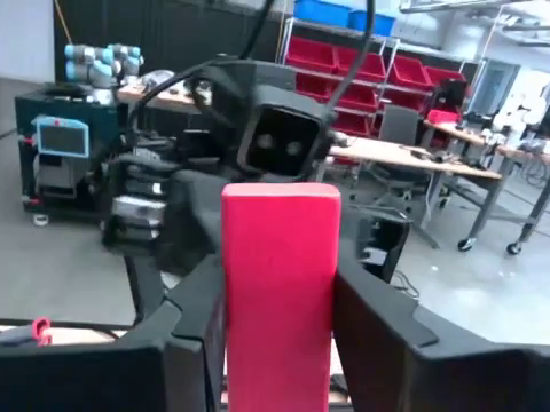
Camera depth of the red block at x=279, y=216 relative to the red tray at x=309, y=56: closer.
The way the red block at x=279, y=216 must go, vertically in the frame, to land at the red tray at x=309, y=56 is up.
